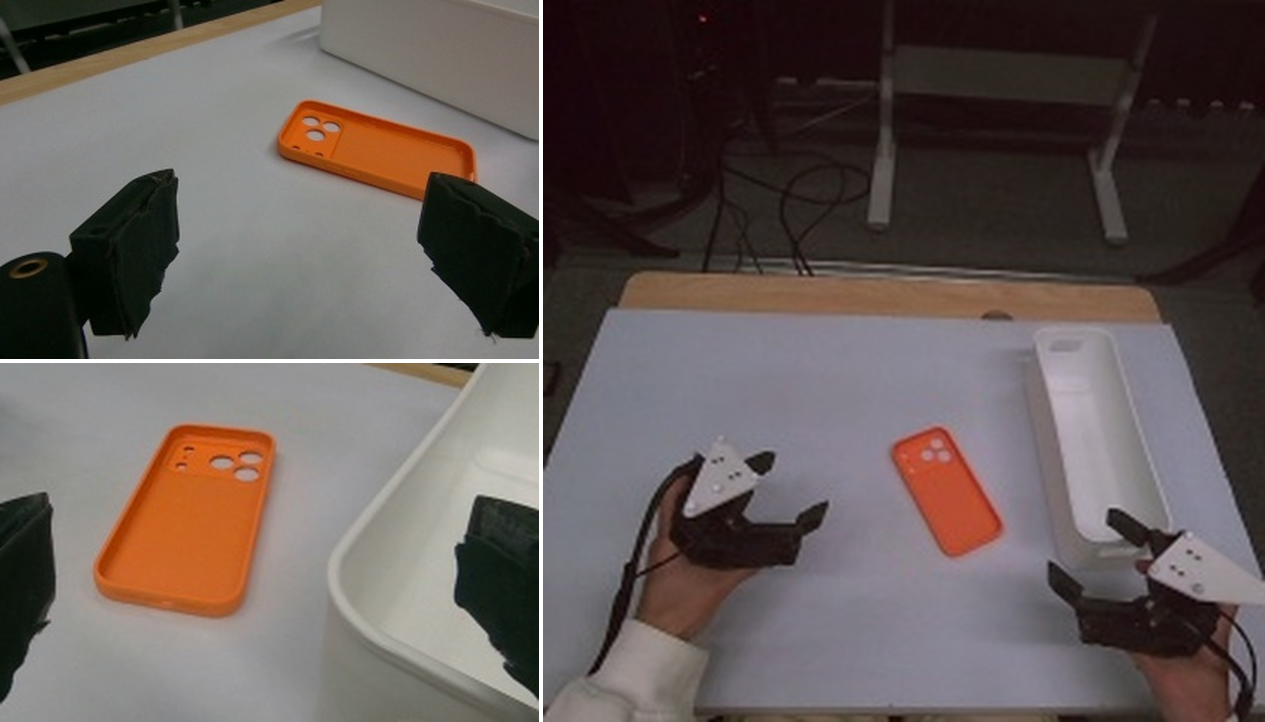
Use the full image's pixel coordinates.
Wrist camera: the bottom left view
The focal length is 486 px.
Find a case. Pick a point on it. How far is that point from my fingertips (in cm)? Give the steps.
Where the fingertips would meet: at (244, 521), depth ≈ 11.2 cm
Case: at (188, 519), depth ≈ 27.7 cm
Forward = object depth − fingertip depth = 27.7 − 11.2 = 16.5 cm
Right of the fingertips ≈ -1.9 cm
Down from the fingertips ≈ 0.9 cm
Straight-line distance = √(forward² + right² + down²) = √(16.5² + (-1.9)² + 0.9²) = 16.6 cm
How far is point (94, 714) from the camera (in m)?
0.19
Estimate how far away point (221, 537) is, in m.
0.26
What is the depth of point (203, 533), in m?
0.27
